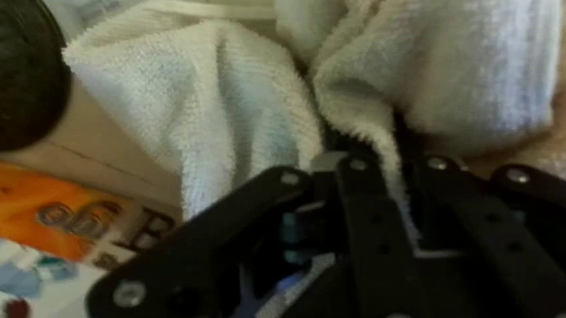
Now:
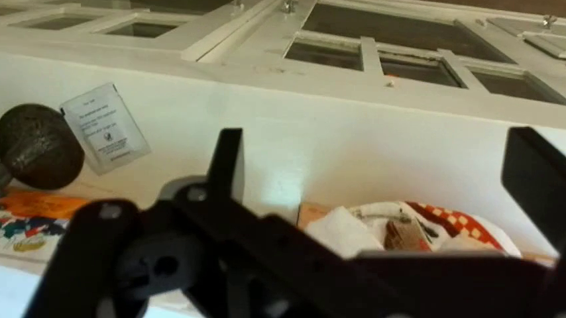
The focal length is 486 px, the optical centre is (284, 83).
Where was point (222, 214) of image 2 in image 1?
on the gripper
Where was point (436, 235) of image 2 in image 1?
out of view
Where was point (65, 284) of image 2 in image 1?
on the gripper
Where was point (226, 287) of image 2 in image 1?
on the gripper
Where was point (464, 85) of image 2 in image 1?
out of view
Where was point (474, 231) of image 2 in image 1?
out of view
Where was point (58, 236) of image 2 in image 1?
out of view
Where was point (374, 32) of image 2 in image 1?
out of view
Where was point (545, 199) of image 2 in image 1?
on the gripper
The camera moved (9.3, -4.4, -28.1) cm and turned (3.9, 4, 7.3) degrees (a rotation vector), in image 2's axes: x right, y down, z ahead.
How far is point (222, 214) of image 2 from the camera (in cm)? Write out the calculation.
Same point in image 1: it moves with the camera, so can't triangulate
Depth by eye ~ 10.7 cm
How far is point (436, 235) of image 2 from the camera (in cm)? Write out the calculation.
Same point in image 1: out of view, so can't triangulate
Depth by eye ~ 39.1 cm
